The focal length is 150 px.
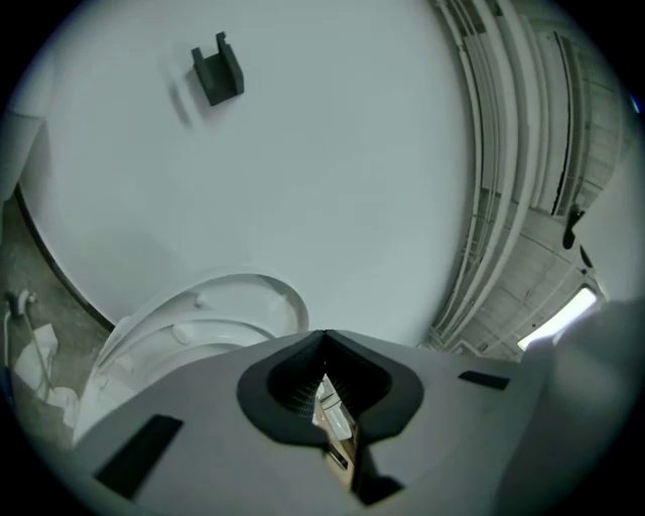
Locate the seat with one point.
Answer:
(170, 339)

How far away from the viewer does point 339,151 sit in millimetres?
346

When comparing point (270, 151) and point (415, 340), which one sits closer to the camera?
point (270, 151)

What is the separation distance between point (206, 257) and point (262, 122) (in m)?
0.30

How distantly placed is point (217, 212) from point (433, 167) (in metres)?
0.91

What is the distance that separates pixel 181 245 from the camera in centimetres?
23.7

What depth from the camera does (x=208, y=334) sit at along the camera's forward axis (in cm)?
26.6

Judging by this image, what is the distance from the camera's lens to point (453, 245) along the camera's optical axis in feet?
3.77

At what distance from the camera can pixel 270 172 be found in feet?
0.93

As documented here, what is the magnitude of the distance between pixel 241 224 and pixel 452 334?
3.28 m

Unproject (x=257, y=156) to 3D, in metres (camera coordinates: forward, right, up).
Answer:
(0.257, -0.128, 0.202)

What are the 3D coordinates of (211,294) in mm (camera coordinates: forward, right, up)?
(253, -214, -71)

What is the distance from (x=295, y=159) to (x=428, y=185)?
67.5cm

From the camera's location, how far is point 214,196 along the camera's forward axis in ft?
0.80

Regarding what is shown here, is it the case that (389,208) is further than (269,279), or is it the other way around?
(389,208)

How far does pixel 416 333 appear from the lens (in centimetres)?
174.2

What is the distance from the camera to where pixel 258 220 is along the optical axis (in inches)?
12.20

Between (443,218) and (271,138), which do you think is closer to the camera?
(271,138)
